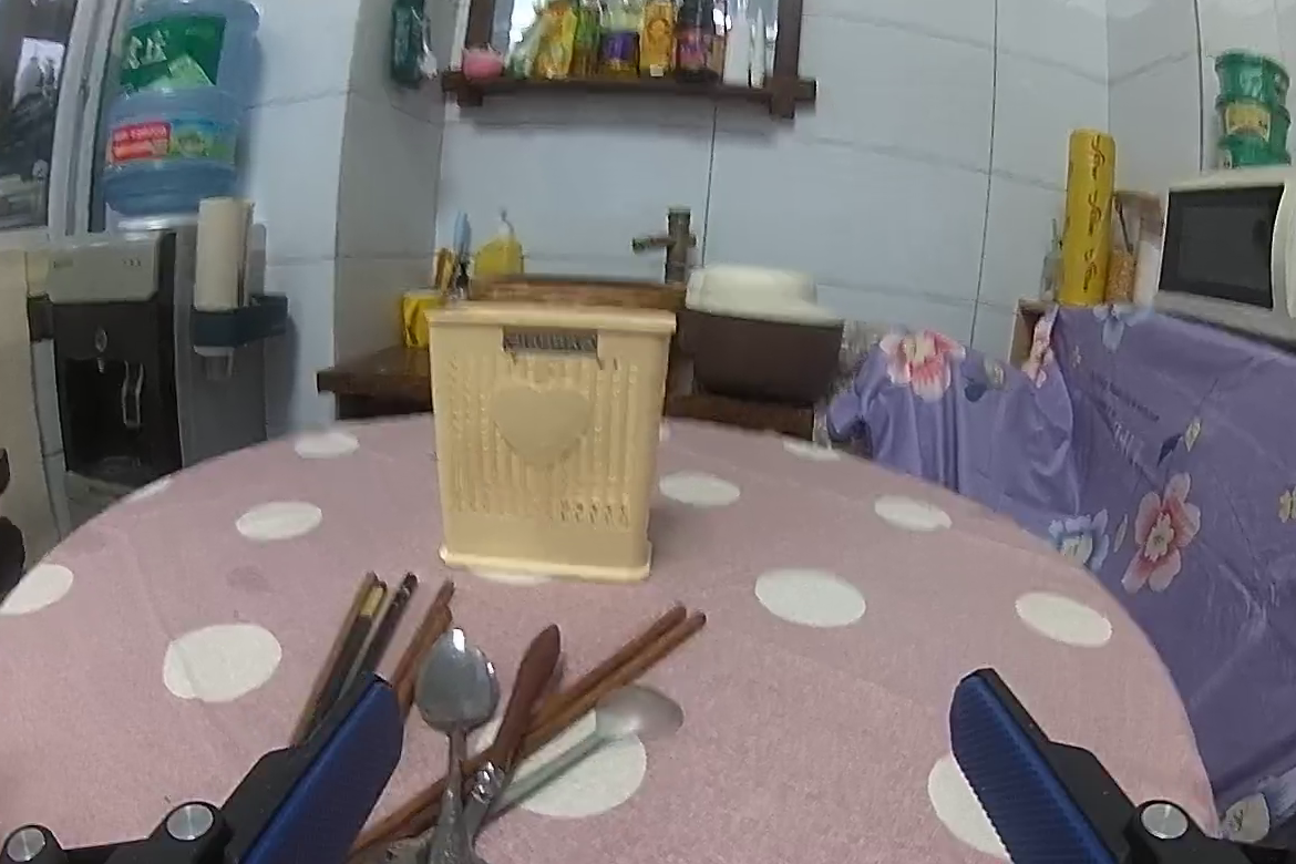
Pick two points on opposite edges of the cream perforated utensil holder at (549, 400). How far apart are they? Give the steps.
Physical size ≈ 13.1 cm
Edges: (436, 433), (655, 447)
Size in the image = √((655 - 436)² + (447 - 433)²) = 219 px
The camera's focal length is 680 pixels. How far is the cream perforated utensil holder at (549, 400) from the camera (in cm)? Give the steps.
Depth = focal length × physical size / size in the image = 680 × 13.1 / 219 = 40.7 cm
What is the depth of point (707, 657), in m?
0.337
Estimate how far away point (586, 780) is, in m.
0.245
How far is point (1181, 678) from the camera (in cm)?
56.8
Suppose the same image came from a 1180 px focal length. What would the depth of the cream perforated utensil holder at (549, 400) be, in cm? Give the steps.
Depth = focal length × physical size / size in the image = 1180 × 13.1 / 219 = 70.6 cm
